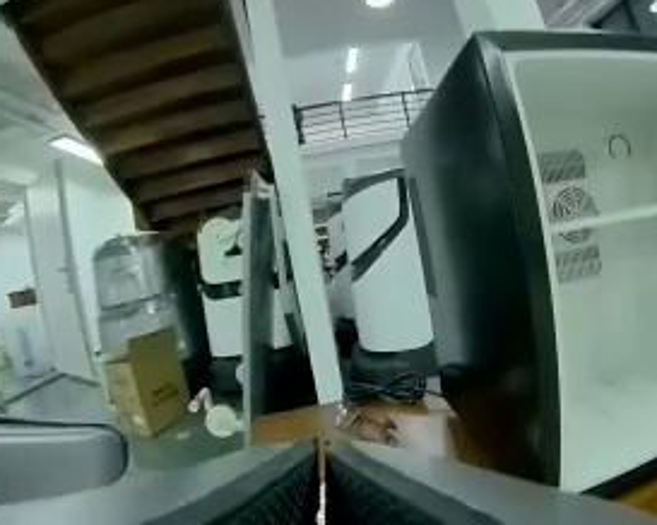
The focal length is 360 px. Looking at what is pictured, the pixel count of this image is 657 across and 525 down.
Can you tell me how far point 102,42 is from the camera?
6.680 feet

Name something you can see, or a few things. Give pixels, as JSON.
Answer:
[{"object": "fridge", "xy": [629, 268]}]

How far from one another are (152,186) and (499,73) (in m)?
3.50

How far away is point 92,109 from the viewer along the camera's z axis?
2455 millimetres

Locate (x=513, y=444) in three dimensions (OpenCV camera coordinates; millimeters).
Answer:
(251, 244, 432)

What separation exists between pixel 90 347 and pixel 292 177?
10.409 ft

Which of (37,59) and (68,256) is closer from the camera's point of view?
(37,59)

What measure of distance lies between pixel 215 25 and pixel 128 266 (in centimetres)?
185.2

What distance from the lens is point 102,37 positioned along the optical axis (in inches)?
77.78

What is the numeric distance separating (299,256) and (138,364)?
1.27 m

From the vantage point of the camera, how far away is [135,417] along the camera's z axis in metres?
1.95

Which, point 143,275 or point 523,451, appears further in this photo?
point 143,275

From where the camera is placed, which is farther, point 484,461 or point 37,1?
point 37,1

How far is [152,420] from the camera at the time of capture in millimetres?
1963

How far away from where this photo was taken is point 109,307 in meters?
2.43

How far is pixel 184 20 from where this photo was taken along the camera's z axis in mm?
2095

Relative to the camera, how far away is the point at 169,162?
117.50 inches

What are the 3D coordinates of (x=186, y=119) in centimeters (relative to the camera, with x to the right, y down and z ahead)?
(-116.0, -117.9, 273.3)
